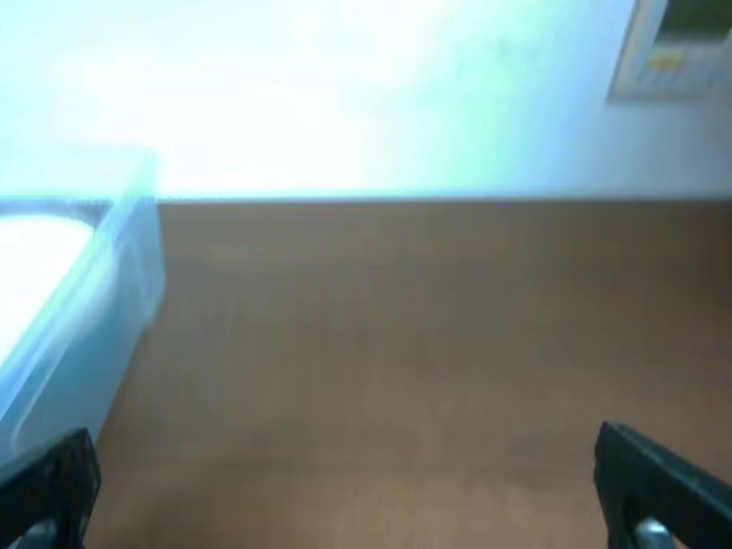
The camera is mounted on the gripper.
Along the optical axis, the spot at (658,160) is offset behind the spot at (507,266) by 126 mm.
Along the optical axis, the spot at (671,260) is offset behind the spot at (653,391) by 158 mm.
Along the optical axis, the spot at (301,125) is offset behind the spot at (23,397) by 380 mm.
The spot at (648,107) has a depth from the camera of 621 mm.
